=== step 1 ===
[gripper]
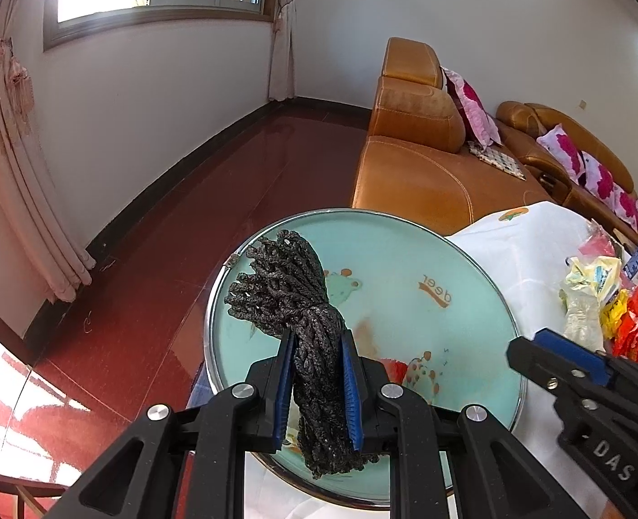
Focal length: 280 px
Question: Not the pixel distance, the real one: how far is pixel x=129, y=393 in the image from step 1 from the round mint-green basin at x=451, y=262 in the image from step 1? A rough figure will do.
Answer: Approximately 820 mm

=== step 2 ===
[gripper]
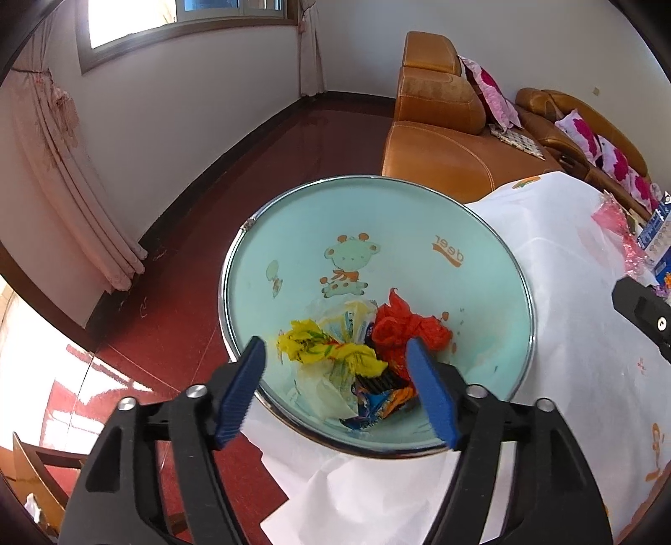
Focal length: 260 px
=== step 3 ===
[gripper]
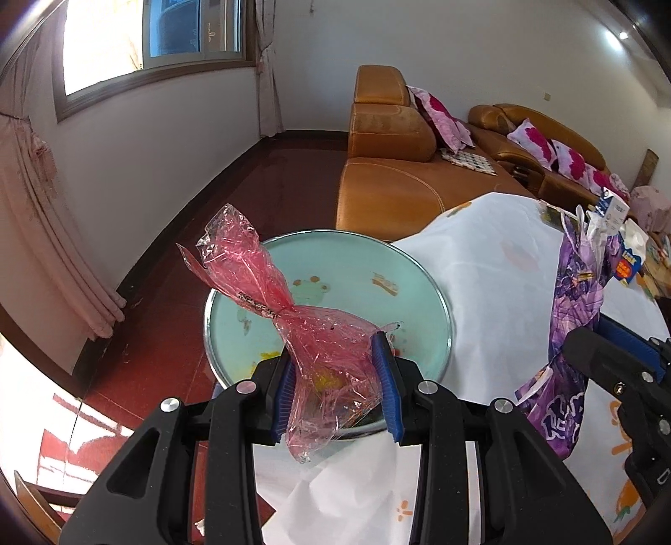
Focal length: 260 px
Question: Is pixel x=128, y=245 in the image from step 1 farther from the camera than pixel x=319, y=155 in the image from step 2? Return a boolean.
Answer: False

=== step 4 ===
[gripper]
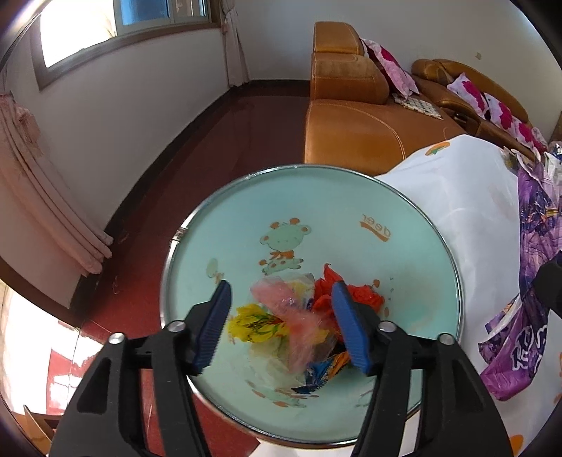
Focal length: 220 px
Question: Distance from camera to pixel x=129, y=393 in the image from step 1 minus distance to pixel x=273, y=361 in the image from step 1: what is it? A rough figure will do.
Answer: Approximately 483 mm

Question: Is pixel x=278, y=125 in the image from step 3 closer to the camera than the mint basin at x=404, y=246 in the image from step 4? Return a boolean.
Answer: False

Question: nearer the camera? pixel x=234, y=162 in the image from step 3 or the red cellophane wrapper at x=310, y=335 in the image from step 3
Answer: The red cellophane wrapper at x=310, y=335 in the image from step 3

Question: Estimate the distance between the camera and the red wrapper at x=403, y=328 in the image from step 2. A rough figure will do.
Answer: Approximately 269 mm

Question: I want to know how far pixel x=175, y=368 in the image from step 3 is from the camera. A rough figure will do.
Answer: Approximately 730 mm

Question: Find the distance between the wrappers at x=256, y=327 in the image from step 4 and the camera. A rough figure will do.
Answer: Approximately 209 mm

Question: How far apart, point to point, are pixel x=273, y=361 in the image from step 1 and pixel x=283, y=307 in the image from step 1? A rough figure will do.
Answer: Approximately 33 mm

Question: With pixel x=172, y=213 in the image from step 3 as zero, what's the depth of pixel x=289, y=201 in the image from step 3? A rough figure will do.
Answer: Approximately 378 mm

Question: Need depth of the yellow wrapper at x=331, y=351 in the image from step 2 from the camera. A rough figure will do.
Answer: Approximately 234 mm

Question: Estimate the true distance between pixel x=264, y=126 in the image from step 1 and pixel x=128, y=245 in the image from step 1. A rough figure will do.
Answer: Approximately 1487 mm

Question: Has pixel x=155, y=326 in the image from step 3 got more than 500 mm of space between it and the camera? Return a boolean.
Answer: True

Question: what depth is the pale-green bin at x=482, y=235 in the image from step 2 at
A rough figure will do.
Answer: Approximately 197 mm

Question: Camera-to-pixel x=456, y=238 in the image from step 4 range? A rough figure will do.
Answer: Approximately 141 mm

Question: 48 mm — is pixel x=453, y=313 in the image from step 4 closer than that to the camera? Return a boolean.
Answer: False

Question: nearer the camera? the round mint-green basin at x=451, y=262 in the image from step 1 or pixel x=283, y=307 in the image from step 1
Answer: Pixel x=283, y=307 in the image from step 1

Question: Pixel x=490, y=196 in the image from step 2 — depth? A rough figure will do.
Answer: Approximately 308 mm

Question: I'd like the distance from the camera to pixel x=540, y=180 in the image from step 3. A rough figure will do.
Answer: Approximately 1453 mm

